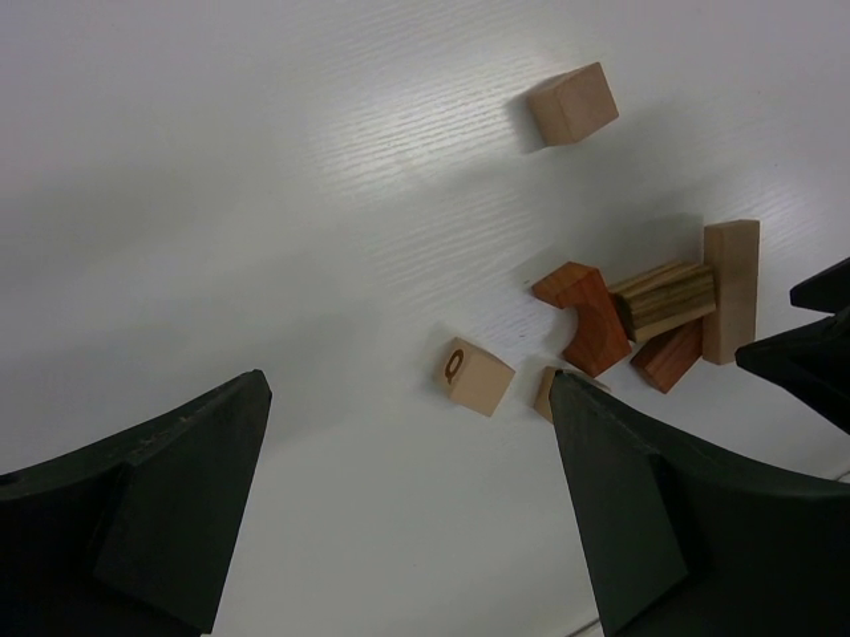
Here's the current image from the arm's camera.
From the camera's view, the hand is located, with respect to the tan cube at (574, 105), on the left.
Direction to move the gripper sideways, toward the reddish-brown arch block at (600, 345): right.
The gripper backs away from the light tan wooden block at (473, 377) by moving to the left.
